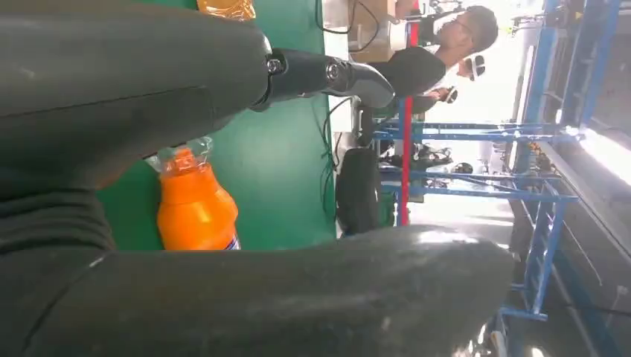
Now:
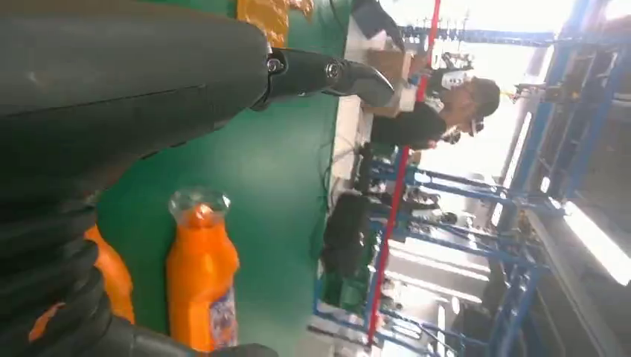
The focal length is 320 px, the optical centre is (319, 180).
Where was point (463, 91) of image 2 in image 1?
[458, 26]
